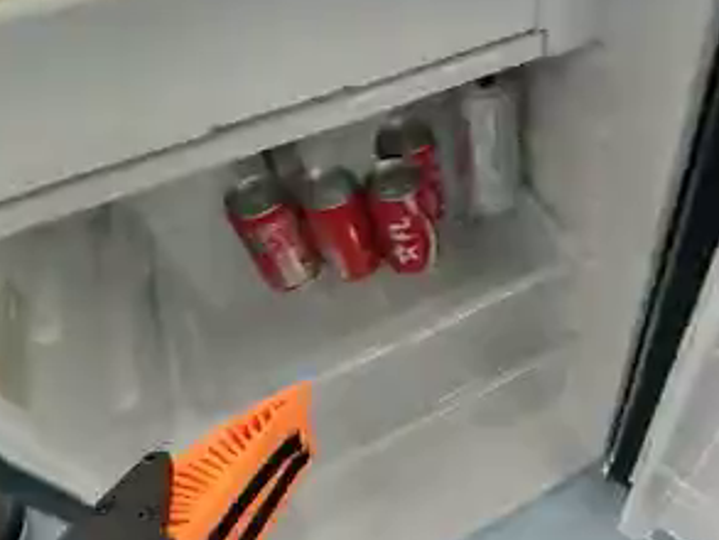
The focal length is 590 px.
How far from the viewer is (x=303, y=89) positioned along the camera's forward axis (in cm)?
34.8

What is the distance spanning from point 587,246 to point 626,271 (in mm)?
60

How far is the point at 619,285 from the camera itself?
506 mm

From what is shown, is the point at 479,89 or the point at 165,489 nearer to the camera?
the point at 165,489

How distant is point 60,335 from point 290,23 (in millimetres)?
250

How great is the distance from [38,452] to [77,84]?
189mm

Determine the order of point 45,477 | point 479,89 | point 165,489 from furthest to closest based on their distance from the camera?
point 479,89 > point 45,477 > point 165,489

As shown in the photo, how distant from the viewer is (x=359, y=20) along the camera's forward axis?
1.057 feet

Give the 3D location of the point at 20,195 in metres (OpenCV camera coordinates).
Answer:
(-0.161, -0.037, 0.353)

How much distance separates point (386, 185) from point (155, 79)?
246mm

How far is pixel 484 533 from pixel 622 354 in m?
0.353

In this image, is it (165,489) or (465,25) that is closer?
(165,489)

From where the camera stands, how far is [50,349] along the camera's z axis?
41.1 cm

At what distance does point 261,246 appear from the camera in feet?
1.846

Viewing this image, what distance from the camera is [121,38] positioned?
0.959 ft

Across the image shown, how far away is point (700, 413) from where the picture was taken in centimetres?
40.3

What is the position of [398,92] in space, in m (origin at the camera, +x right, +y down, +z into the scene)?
(0.025, -0.111, 0.375)

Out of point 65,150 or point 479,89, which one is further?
point 479,89

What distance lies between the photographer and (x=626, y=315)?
51.9cm

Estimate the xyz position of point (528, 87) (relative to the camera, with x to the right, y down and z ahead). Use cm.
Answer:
(15.3, -17.0, 52.3)

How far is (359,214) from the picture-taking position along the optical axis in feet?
1.794

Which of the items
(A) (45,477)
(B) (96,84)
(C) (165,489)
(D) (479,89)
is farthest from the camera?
(D) (479,89)

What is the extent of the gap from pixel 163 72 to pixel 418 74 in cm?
14.0
